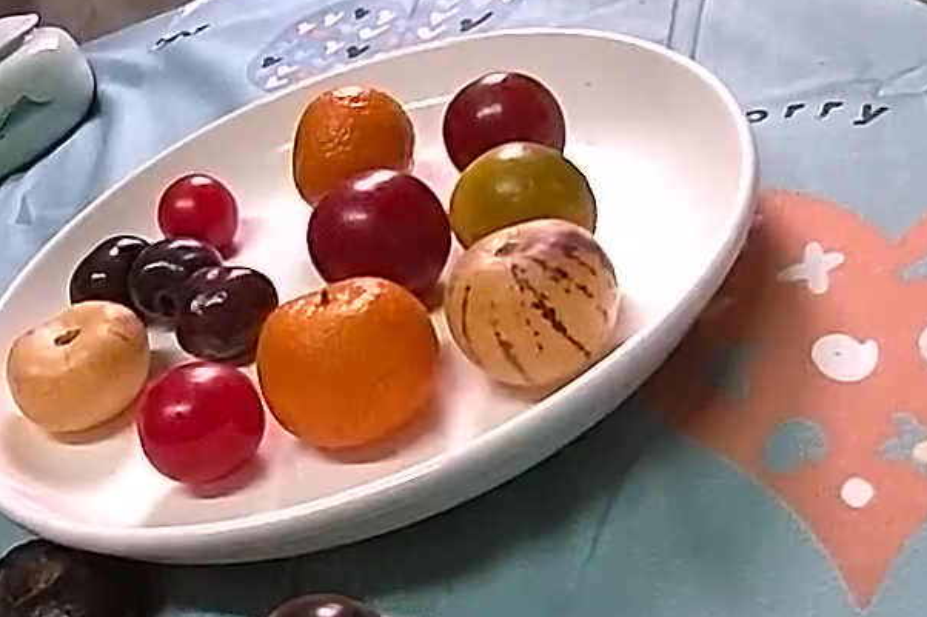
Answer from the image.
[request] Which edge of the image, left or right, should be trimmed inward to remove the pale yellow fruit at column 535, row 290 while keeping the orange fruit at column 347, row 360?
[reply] right
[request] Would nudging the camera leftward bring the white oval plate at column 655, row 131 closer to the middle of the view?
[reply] no
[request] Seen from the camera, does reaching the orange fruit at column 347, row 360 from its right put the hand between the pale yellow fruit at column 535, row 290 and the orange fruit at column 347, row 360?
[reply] yes
